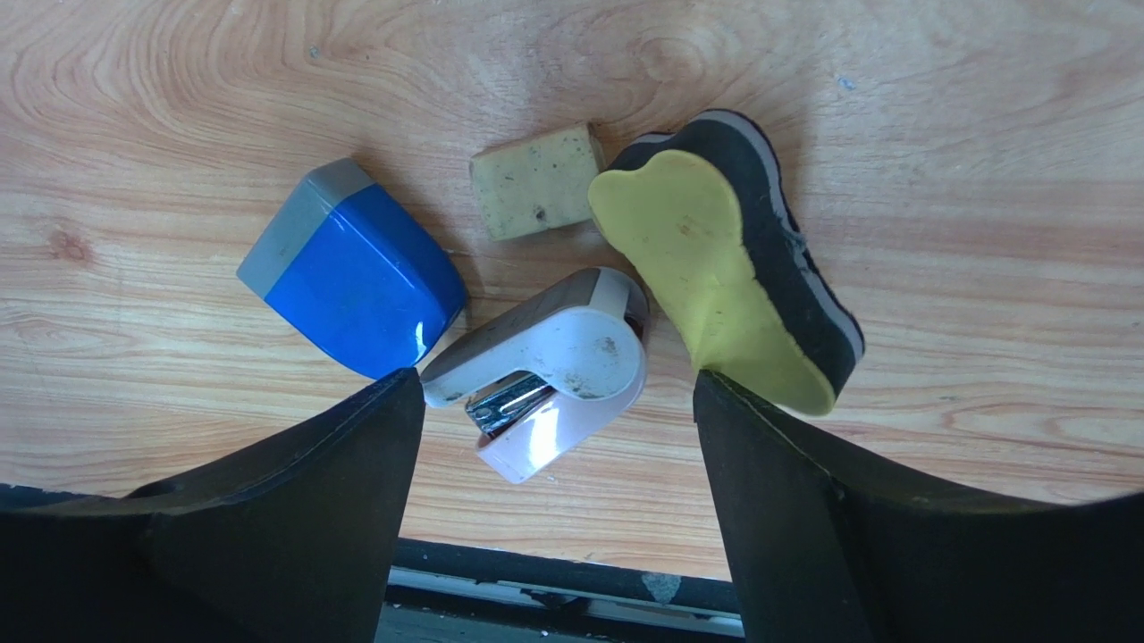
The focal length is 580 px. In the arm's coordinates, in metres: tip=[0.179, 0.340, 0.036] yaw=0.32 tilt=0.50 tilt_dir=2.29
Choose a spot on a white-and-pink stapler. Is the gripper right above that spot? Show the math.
White-and-pink stapler: at (550, 364)
Going straight down, the gripper lands at: (562, 385)
Offset right in the picture ≈ -0.001 m
Offset up in the picture ≈ 0.009 m
Picture right, in the arm's axes = (cos(yaw), sin(yaw)) = (cos(0.32), sin(0.32)) = (0.949, 0.315)
Picture up, in the arm's axes = (-sin(yaw), cos(yaw)) = (-0.315, 0.949)
Move = offset right × picture right + offset up × picture up = -0.001 × (0.949, 0.315) + 0.009 × (-0.315, 0.949) = (-0.004, 0.008) m
Target = tip + move = (0.179, 0.340) + (-0.004, 0.008) = (0.175, 0.348) m
Length of the move = √((-0.004)² + 0.008²) = 0.009 m
Lined up (within 0.02 m)? 0.009 < 0.02, so yes
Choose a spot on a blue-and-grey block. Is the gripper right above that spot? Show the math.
Blue-and-grey block: at (352, 272)
Going straight down, the gripper lands at: (562, 385)
Offset right in the picture ≈ -0.054 m
Offset up in the picture ≈ 0.027 m
Picture right, in the arm's axes = (cos(yaw), sin(yaw)) = (cos(0.32), sin(0.32)) = (0.949, 0.315)
Picture up, in the arm's axes = (-sin(yaw), cos(yaw)) = (-0.315, 0.949)
Move = offset right × picture right + offset up × picture up = -0.054 × (0.949, 0.315) + 0.027 × (-0.315, 0.949) = (-0.060, 0.009) m
Target = tip + move = (0.179, 0.340) + (-0.060, 0.009) = (0.119, 0.349) m
Length of the move = √((-0.060)² + 0.009²) = 0.061 m
Lined up (within 0.02 m)? 0.061 ≥ 0.02, so no
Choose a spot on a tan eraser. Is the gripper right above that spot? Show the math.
Tan eraser: at (537, 181)
Going straight down, the gripper lands at: (562, 385)
Offset right in the picture ≈ -0.006 m
Offset up in the picture ≈ 0.051 m
Picture right, in the arm's axes = (cos(yaw), sin(yaw)) = (cos(0.32), sin(0.32)) = (0.949, 0.315)
Picture up, in the arm's axes = (-sin(yaw), cos(yaw)) = (-0.315, 0.949)
Move = offset right × picture right + offset up × picture up = -0.006 × (0.949, 0.315) + 0.051 × (-0.315, 0.949) = (-0.022, 0.047) m
Target = tip + move = (0.179, 0.340) + (-0.022, 0.047) = (0.157, 0.387) m
Length of the move = √((-0.022)² + 0.047²) = 0.052 m
Lined up (within 0.02 m)? 0.052 ≥ 0.02, so no
